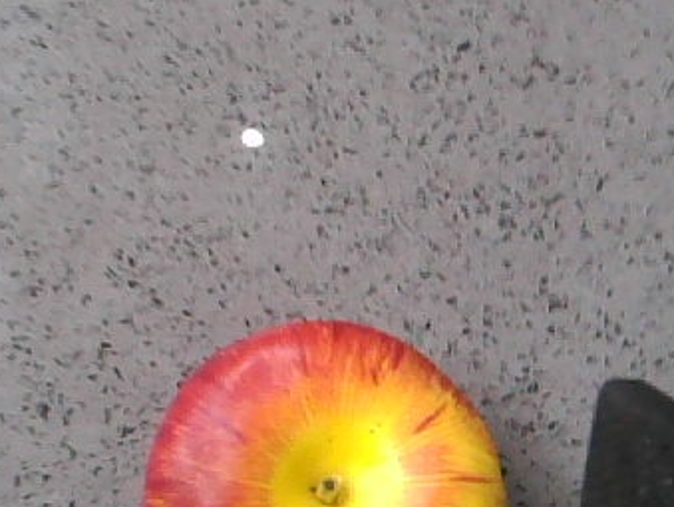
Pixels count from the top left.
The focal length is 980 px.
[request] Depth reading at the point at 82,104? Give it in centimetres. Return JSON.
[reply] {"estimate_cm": 27.0}
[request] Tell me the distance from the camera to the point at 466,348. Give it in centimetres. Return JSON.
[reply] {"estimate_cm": 25.8}
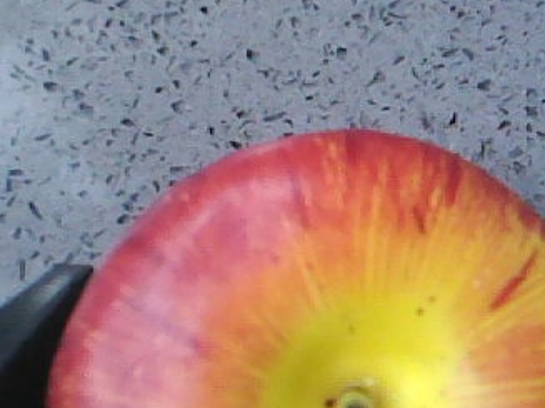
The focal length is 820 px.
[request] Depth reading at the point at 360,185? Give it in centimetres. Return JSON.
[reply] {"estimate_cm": 9.1}
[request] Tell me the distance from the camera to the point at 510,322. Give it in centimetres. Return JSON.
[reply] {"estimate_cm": 8.9}
